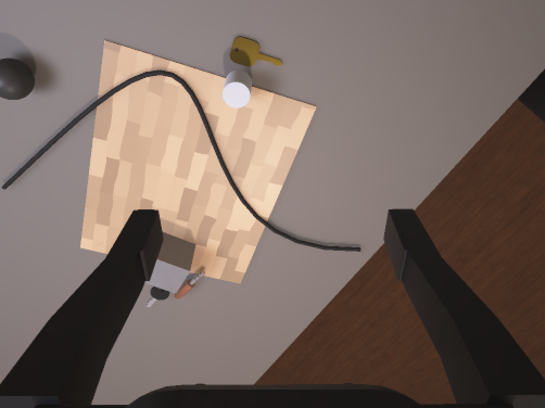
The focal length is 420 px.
Q1. Need depth of the block near 172,264 from the camera.
A. 52 cm
B. 76 cm
A1. A

Q2. Which sits closer to the camera, the key near 249,52 or the plug near 188,285, in this frame?
A. the key
B. the plug
A2. A

Q3. depth of the ball near 10,78
A. 72 cm
B. 38 cm
A3. B

Q4. How far does the cylinder near 237,89 lie from the point of view of this shot?
A. 24 cm
B. 39 cm
C. 14 cm
A4. B

Q5. What is the true 3D distance from the plug near 188,285 to the key near 249,52?
A. 73 cm
B. 160 cm
C. 348 cm
D. 34 cm
A5. D

Q6. Along the viewing direction, how far away is the spot at 518,262?
A. 607 cm
B. 302 cm
C. 150 cm
A6. C

